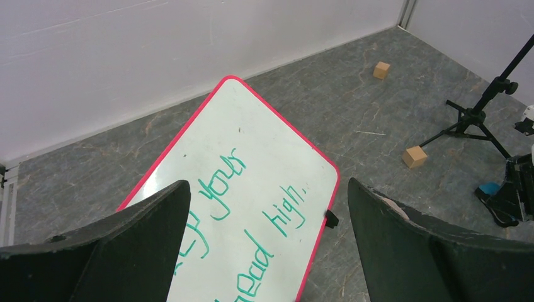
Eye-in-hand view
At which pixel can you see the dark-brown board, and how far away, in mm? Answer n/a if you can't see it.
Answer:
n/a
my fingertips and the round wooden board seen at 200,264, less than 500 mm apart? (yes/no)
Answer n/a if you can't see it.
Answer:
n/a
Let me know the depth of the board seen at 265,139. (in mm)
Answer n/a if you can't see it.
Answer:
440 mm.
